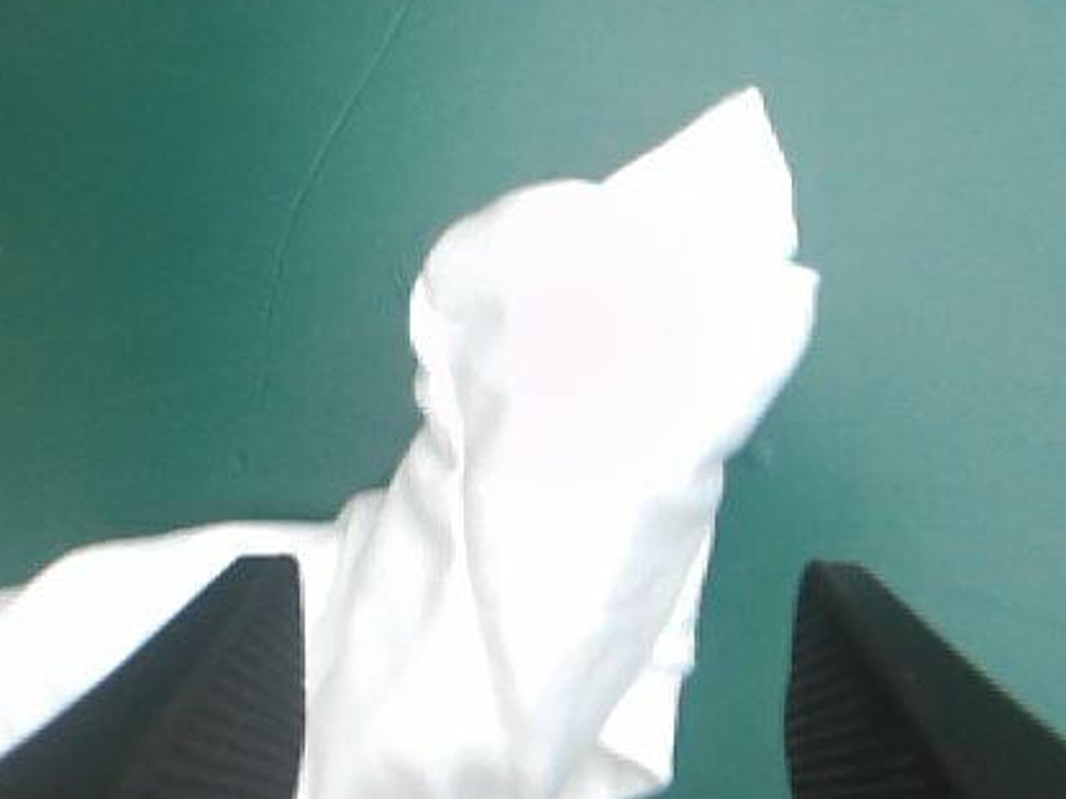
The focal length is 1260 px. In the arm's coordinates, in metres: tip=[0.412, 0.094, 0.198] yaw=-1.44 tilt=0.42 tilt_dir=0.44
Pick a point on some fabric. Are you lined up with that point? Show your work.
Fabric: pixel (503, 600)
Spot straight below the gripper: (608, 539)
Gap right in the image ≈ -0.016 m
Gap up in the image ≈ -0.010 m
Image right, in the arm's axes = (cos(yaw), sin(yaw)) = (cos(-1.44), sin(-1.44)) = (0.130, -0.991)
Image up, in the arm's axes = (-sin(yaw), cos(yaw)) = (0.991, 0.130)
Move = gap right × image right + gap up × image up = -0.016 × (0.130, -0.991) + (-0.010) × (0.991, 0.130) = (-0.012, 0.015) m
Target = tip + move = (0.412, 0.094) + (-0.012, 0.015) = (0.400, 0.109) m
Distance to move = √((-0.012)² + 0.015²) = 0.019 m
Lined up (within 0.02 m)? 0.019 < 0.02, so yes
